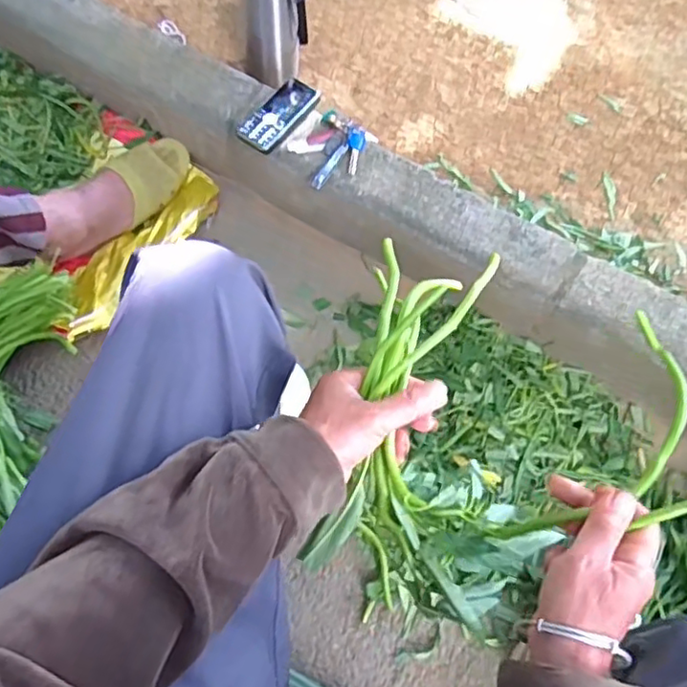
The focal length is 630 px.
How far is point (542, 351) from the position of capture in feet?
3.019

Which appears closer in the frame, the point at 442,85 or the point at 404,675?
the point at 404,675

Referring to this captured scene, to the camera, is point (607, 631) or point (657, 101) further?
point (657, 101)

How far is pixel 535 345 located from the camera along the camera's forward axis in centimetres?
92.5

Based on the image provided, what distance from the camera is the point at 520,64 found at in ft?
3.487

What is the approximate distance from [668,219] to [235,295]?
2.559 feet

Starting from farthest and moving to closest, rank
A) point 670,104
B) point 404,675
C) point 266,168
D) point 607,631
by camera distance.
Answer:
1. point 670,104
2. point 266,168
3. point 404,675
4. point 607,631

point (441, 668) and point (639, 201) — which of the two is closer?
point (441, 668)

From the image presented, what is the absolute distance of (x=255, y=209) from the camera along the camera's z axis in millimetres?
974

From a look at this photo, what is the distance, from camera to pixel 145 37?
94.6 cm

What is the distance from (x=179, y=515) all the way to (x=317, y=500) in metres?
0.084

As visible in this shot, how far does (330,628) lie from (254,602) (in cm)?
39.4

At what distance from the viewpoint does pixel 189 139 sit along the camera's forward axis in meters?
0.982

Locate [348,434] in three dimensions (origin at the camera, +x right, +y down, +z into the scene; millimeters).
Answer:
(3, 57, 398)

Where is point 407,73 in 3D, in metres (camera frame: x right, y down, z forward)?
(0.105, -0.448, 1.052)

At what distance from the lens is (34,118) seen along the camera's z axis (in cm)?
101.3

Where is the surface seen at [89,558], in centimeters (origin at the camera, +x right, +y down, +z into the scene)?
(-13.8, 11.7, 34.5)

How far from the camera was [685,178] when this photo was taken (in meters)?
0.985

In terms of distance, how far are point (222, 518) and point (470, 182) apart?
0.735 meters

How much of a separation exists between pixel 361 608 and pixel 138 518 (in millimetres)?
518

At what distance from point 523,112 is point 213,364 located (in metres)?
0.814

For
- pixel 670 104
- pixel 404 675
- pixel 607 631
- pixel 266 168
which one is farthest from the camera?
pixel 670 104

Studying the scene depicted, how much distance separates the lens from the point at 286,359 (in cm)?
47.9
